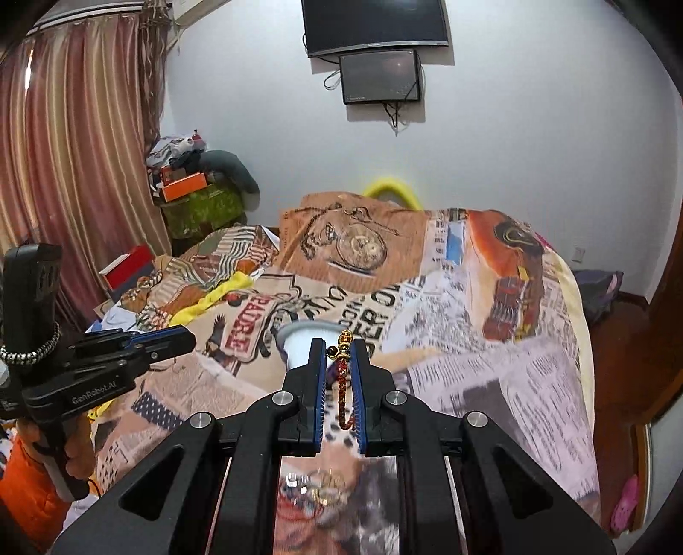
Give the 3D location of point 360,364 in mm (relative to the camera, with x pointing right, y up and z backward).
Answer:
(10, -31, -97)

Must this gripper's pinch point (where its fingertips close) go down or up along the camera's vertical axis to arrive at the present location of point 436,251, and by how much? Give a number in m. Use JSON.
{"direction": "up", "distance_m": 0.117}

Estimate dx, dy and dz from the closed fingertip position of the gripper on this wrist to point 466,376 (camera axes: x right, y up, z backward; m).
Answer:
(0.153, -0.072, -0.132)

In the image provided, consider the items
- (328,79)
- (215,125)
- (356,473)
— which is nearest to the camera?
(356,473)

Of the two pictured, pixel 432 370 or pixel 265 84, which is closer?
pixel 432 370

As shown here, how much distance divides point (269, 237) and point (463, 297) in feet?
2.674

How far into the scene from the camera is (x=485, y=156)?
1.042 metres

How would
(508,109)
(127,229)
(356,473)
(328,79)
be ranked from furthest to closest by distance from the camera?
(127,229), (328,79), (508,109), (356,473)

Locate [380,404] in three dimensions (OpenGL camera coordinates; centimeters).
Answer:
(1.5, -3.9, -7.7)

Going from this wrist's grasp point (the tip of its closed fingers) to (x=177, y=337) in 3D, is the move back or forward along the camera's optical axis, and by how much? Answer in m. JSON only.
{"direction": "forward", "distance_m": 0.041}

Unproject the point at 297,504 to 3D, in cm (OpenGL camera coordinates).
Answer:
(-2.8, -17.9, -15.5)

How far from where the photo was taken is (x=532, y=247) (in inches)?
19.96

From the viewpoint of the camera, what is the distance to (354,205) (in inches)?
28.37

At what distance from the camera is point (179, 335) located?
172mm

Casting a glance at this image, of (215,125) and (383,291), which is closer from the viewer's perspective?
(383,291)

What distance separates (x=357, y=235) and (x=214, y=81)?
1675mm

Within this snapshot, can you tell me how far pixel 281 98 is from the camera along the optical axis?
1.251 meters

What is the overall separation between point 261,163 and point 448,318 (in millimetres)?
1581

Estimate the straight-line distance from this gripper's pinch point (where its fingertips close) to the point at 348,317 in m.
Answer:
0.272

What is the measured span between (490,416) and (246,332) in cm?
35.8

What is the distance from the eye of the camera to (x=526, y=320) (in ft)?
1.239

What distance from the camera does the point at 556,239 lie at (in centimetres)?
106.8

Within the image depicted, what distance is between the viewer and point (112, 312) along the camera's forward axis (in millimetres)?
695

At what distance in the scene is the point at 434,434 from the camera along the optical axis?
0.061m

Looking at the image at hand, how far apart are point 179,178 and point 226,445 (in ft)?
5.510

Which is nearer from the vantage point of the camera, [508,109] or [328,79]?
[508,109]

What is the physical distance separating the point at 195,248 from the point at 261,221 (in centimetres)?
76.5
